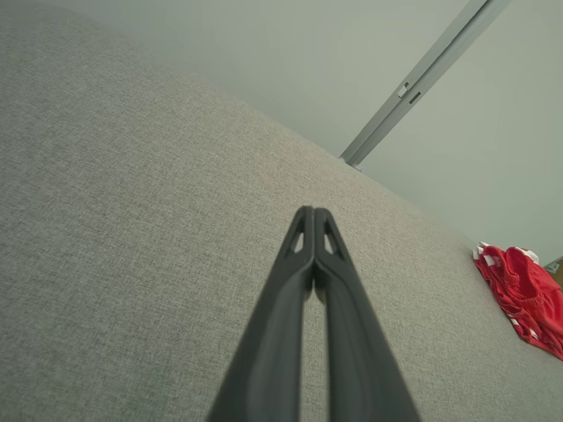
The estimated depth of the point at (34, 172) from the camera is 18.1 centimeters.
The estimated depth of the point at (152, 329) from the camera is 16.4 centimeters.
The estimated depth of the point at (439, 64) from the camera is 58.2 centimeters.
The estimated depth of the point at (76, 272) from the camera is 16.1 centimeters.
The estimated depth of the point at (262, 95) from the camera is 66.1 centimeters.
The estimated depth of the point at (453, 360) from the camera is 26.6 centimeters.
